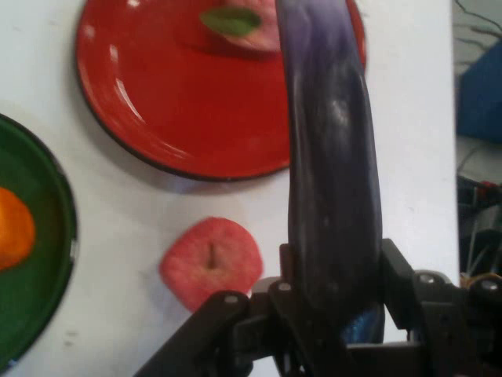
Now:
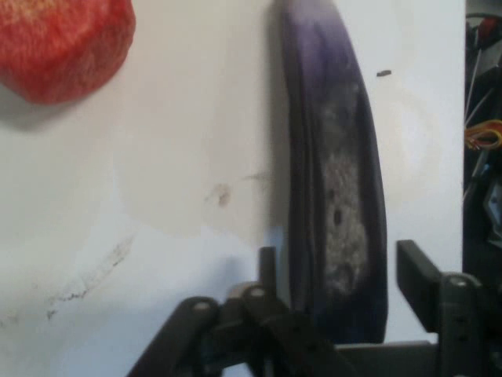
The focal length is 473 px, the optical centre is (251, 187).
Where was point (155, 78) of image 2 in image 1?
hidden
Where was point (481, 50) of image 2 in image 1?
[479, 211]
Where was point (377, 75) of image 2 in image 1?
hidden
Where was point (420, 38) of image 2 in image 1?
[430, 262]
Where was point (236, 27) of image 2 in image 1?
hidden
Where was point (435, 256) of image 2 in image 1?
out of view
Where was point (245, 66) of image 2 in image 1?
hidden
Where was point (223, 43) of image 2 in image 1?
hidden
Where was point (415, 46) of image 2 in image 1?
[426, 267]
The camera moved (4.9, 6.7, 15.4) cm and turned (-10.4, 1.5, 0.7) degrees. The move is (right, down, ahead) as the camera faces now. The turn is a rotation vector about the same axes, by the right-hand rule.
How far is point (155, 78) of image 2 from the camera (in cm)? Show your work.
Match in image 1: hidden, so can't triangulate
Estimated depth ≈ 23.4 cm
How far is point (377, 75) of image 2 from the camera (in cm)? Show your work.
Match in image 1: hidden, so can't triangulate
Estimated depth ≈ 25.1 cm
